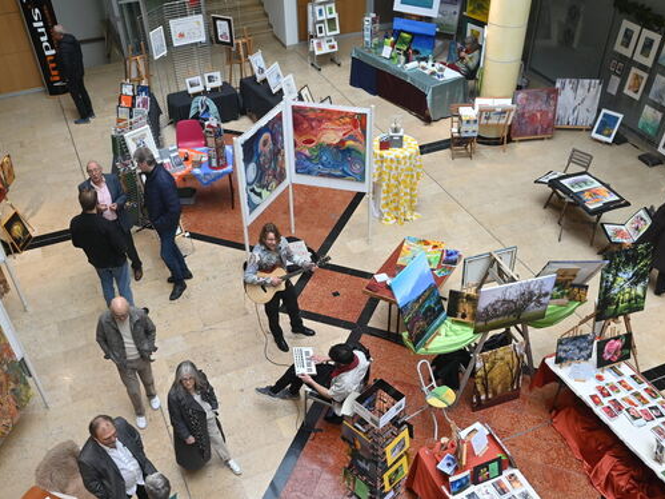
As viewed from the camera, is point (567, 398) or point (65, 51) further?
point (65, 51)

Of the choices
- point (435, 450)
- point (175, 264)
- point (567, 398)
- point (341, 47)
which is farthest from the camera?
point (341, 47)

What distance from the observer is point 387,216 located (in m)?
9.68

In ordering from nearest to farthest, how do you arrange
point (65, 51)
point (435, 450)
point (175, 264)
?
point (435, 450)
point (175, 264)
point (65, 51)

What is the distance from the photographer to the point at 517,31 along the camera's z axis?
10.9m

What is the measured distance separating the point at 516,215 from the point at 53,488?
7258 millimetres

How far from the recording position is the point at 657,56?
10.7 meters

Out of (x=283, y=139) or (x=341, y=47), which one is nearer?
(x=283, y=139)

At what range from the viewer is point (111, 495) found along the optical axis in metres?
5.11

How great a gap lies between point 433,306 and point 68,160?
7.53 m

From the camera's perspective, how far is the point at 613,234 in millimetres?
8678

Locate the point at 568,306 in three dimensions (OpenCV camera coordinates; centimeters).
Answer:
(243, 58, 650)

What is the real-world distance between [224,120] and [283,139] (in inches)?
168

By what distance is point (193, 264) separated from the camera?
8.89 meters

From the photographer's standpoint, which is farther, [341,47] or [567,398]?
[341,47]

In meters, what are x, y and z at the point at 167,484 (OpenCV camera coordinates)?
(-1.25, 1.78, 4.90)

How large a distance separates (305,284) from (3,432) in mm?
3824

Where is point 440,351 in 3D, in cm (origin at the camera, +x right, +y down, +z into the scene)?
(108, 102, 638)

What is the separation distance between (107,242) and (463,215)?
17.2 ft

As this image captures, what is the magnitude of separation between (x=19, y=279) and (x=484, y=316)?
6.16m

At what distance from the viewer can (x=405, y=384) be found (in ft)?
23.4

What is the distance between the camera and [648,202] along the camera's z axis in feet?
33.2

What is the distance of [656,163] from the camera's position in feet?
36.2
